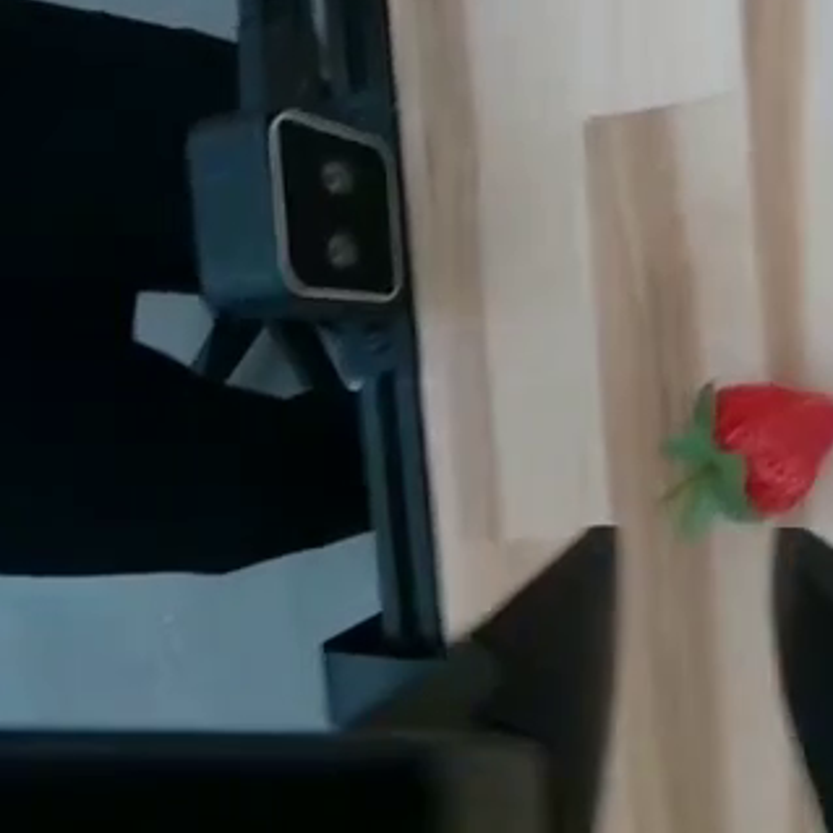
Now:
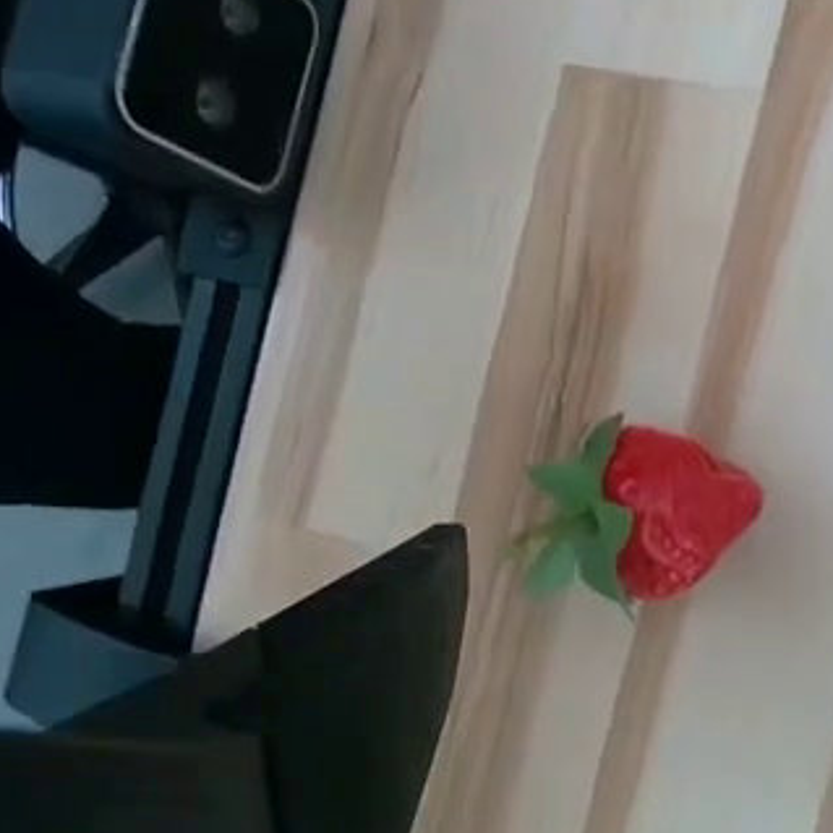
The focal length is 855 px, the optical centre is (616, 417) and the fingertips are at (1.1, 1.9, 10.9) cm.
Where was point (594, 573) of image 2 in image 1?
[730, 507]
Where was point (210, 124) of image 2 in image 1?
[342, 266]
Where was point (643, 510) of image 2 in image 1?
[752, 449]
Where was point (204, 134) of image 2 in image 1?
[341, 274]
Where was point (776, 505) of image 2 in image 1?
out of view
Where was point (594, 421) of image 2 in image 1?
[694, 392]
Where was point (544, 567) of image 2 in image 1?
[690, 516]
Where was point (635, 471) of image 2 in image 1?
[738, 422]
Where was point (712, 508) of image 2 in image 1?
[805, 430]
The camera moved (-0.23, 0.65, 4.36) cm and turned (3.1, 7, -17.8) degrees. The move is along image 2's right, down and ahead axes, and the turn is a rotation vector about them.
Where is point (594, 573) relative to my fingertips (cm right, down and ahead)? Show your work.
Match in image 1: (730, 507)
Lens distortion: small
Without the rotation = (730, 507) rotated by (-3.1, -7, 17.8) degrees = (587, 567)
Shift in x = 587 − 594 = -7 px, too small to triangulate
Depth ≈ 15.3 cm
Right of the camera = (x − centre x) × depth ÷ focal length = (594 − 616) × 15.3 ÷ 855 = -0.4 cm
Down from the camera = (y − centre y) × depth ÷ focal length = (573 − 417) × 15.3 ÷ 855 = 2.8 cm
From the fingertips = (right, down, depth) − fingertips = (-0.4, 2.8, 15.3) − (1.1, 1.9, 10.9) = (-1.5, 0.9, 4.4) cm
Between the fingers? no
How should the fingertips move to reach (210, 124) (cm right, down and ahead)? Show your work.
Match in image 1: (342, 266)
Lens distortion: small
Without the rotation = (342, 266) rotated by (-3.1, -7, 17.8) degrees = (282, 212)
Shift in y = 212 − 124 = 88 px
Pixels from centre = 212 − 417 = -205 px
Depth = (focal length × move down − pixels from centre × move ahead) ÷ shift = (855 × 0.65 − (-205) × 4.36) ÷ 88 = (555.75 − (-893.8)) ÷ 88 = 1449.55 ÷ 88 = 16.5 cm
Right of the camera = (x − centre x) × depth ÷ focal length = (210 − 616) × 16.5 ÷ 855 = -7.8 cm
Down from the camera = (y − centre y) × depth ÷ focal length = (124 − 417) × 16.5 ÷ 855 = -5.7 cm
From the fingertips = (right, down, depth) − fingertips = (-7.8, -5.7, 16.5) − (1.1, 1.9, 10.9) = (-8.9, -7.6, 5.6) cm
Between the fingers? no
